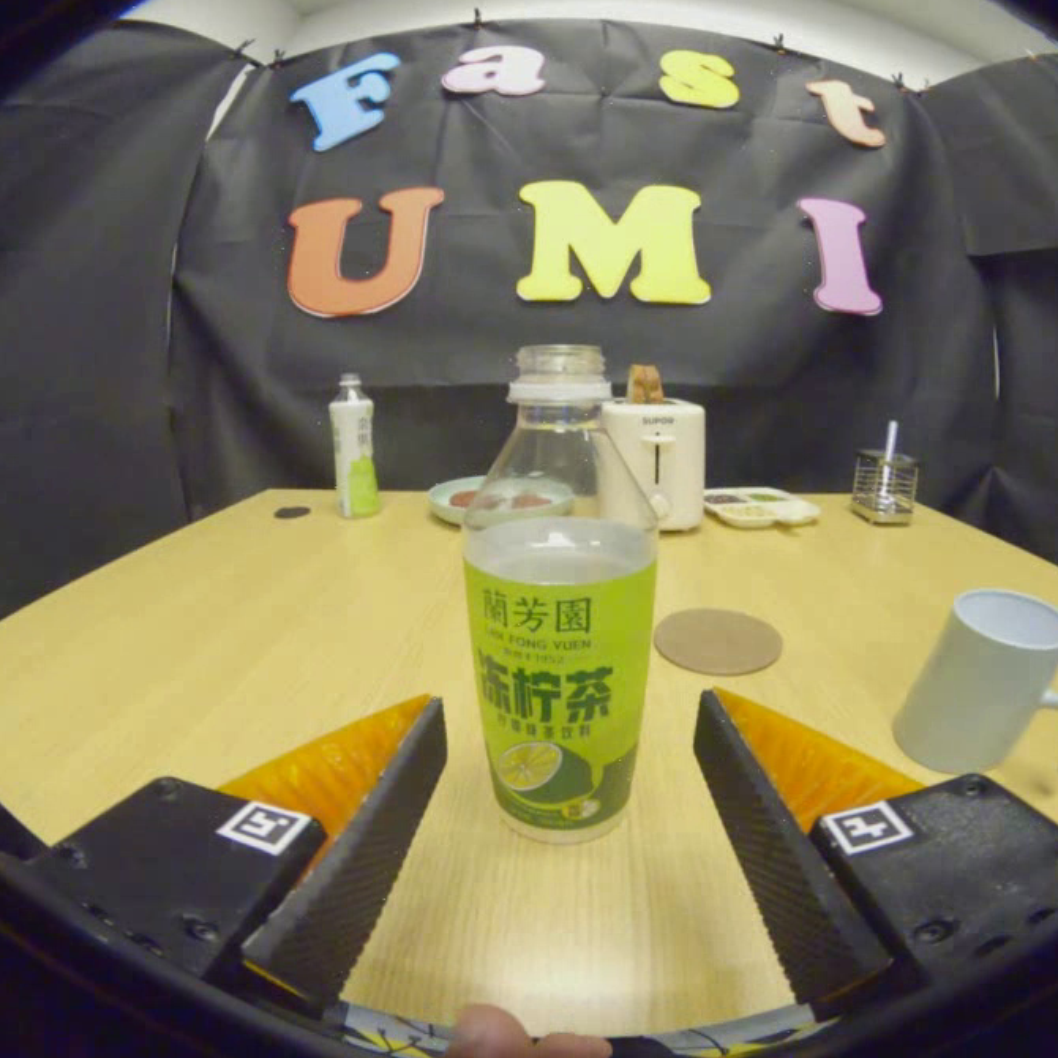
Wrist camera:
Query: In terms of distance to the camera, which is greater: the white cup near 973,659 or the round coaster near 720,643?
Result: The round coaster, I'd say.
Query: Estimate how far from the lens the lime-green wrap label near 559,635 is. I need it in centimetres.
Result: 13.2cm or so.
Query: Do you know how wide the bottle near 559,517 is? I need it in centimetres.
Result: Best guess: 5.2cm.
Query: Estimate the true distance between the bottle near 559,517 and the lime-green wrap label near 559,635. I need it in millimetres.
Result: 37mm
